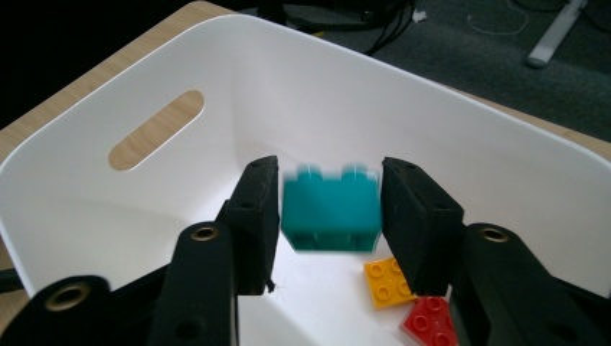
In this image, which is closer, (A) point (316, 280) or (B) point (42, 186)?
(B) point (42, 186)

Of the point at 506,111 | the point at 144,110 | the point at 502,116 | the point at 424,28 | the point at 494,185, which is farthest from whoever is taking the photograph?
the point at 424,28

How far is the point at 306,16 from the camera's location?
5.170ft

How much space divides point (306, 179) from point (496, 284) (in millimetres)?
58

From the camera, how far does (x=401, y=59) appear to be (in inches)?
53.40

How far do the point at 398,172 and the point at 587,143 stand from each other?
12.21 inches

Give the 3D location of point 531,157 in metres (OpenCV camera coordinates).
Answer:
(0.102, -0.007, 0.141)

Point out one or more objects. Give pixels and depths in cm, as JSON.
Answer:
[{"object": "teal brick", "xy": [332, 209], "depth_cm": 9.6}, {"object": "orange brick", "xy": [389, 283], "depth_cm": 22.1}, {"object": "bin wall", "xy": [238, 80], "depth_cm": 25.2}]

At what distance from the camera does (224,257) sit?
0.062 m

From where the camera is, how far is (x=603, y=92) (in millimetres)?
1124

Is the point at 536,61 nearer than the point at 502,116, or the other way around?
the point at 502,116

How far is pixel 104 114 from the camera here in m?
0.196

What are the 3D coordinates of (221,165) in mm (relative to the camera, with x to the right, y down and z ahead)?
(-79, -7, 296)

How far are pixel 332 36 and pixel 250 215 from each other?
1583mm

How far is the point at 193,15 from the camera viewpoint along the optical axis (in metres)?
0.508

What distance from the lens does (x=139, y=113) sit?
212mm

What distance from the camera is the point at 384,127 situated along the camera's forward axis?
0.646 feet

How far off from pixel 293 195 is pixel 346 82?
0.116 m
